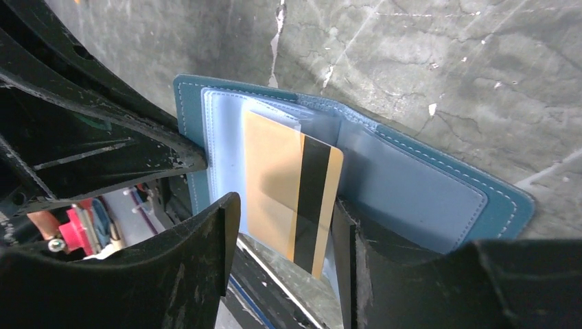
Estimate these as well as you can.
Is the orange-yellow credit card seen at (292, 162) less than 11mm away from the gripper tips or not?
no
